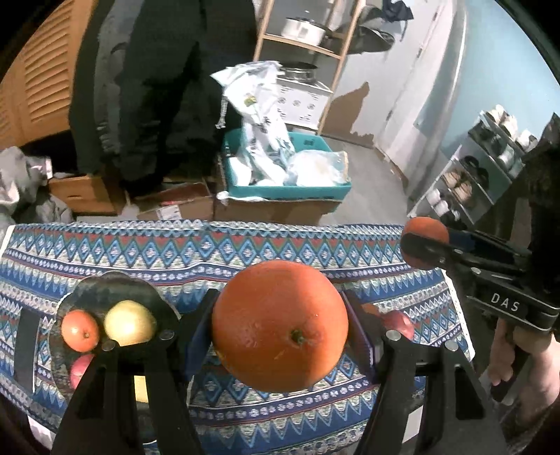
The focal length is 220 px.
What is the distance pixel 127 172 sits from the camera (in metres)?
0.43

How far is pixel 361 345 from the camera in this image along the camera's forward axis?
0.250 feet

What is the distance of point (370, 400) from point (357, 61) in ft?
5.86

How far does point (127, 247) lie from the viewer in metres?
0.30

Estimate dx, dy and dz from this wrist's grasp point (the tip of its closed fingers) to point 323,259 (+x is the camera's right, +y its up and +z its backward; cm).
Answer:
(8.3, -0.9, -26.1)

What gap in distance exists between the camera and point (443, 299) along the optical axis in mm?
395

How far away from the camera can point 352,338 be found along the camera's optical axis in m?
0.09

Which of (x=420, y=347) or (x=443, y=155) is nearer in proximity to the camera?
(x=420, y=347)

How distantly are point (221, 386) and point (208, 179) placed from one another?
0.69m

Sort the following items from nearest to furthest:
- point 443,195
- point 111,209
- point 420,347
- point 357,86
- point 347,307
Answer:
1. point 420,347
2. point 347,307
3. point 111,209
4. point 443,195
5. point 357,86

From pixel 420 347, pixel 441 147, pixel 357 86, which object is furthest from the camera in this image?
pixel 357 86

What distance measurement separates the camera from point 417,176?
1.29 metres

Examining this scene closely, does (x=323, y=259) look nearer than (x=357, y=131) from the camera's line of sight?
Yes

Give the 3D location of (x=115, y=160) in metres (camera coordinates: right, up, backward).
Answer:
(-0.466, 0.215, -0.453)

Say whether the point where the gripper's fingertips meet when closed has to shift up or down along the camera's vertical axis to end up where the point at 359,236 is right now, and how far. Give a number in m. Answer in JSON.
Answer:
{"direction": "up", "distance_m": 0.035}

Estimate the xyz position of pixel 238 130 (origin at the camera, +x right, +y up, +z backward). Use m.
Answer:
(-0.123, 0.321, -0.589)

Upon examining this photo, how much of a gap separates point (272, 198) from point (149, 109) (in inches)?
14.94

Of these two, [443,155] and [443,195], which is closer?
[443,195]

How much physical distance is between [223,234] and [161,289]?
0.445 ft

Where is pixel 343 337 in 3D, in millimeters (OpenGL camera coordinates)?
(28, -44, -83)

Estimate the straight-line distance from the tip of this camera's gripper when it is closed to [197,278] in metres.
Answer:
0.20

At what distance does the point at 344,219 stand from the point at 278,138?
601mm

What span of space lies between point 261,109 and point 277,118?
7.6cm

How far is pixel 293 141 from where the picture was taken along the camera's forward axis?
0.70 metres

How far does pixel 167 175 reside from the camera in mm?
748

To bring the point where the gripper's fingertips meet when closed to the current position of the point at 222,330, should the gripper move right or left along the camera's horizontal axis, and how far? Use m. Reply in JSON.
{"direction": "left", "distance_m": 0.023}

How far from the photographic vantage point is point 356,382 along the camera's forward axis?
0.27m
